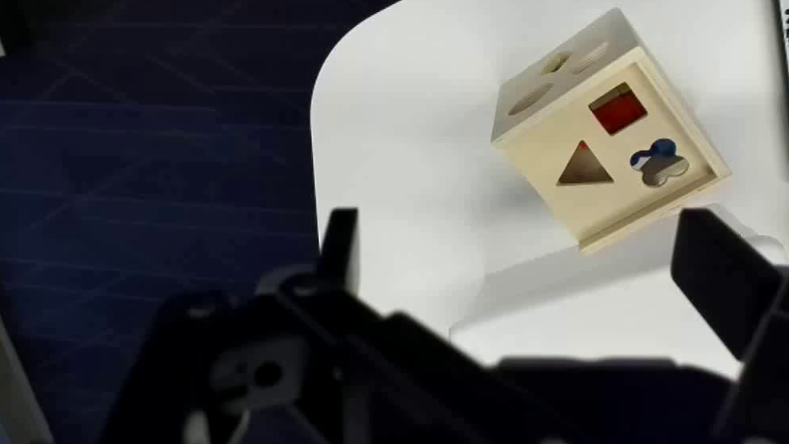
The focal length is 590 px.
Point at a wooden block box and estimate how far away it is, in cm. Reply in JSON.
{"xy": [597, 132], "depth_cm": 48.9}
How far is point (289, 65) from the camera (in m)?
1.530
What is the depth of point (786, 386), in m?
0.082
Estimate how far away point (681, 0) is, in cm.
55.1
